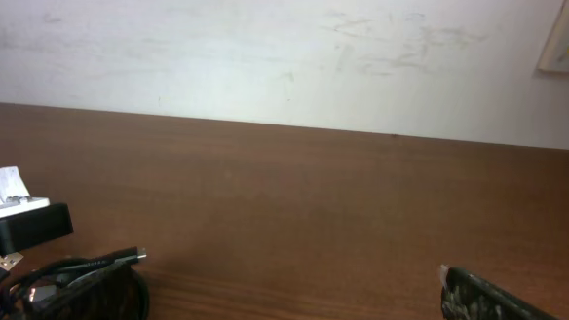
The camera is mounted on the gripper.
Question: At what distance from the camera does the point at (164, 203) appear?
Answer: 40.0 cm

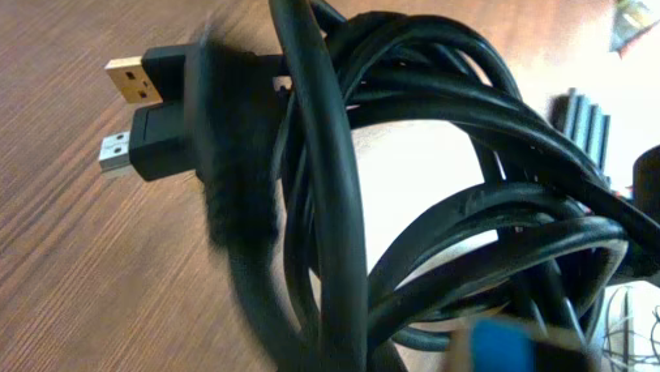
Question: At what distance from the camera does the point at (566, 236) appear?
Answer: 9.5 cm

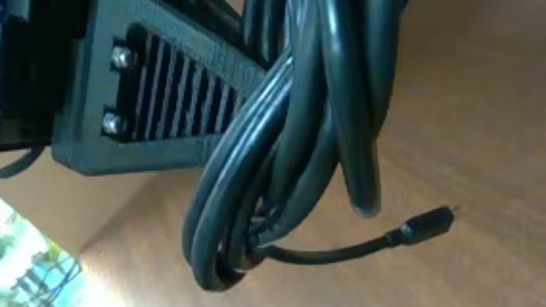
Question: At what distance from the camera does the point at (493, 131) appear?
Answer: 57.6 cm

